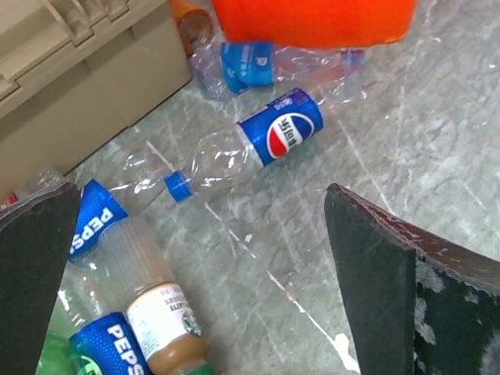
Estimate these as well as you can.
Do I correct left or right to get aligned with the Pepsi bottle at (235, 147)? Right.
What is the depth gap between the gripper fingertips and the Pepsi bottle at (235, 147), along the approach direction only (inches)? About 7.2 inches.
